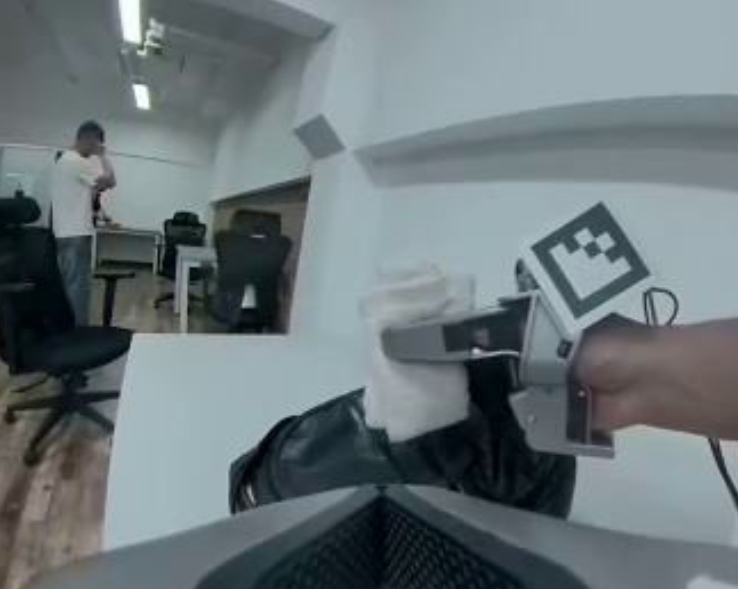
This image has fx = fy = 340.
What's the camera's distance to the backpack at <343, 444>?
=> 14.7 inches
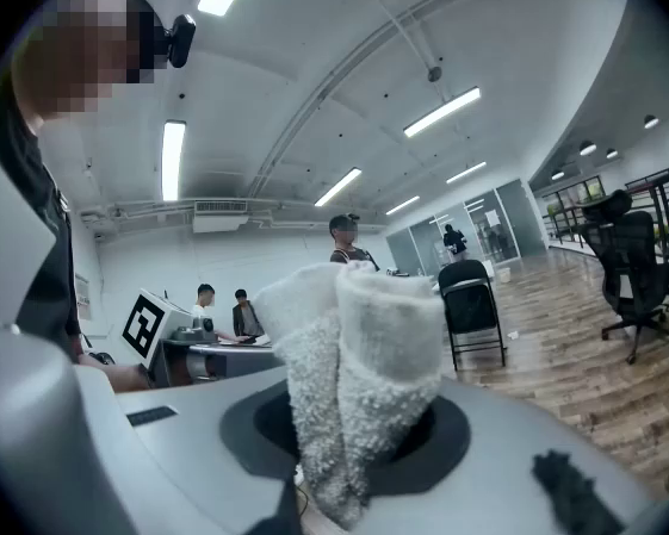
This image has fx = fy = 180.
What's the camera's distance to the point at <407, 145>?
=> 143.2 inches
